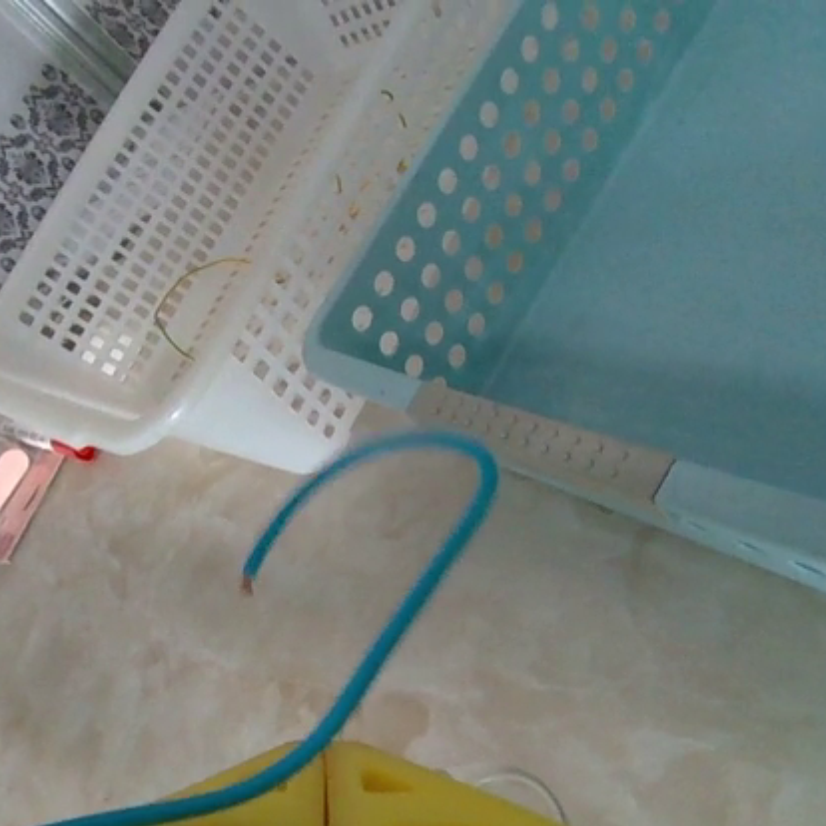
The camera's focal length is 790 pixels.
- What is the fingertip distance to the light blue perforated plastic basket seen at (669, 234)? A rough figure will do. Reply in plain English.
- Close to 27 cm.
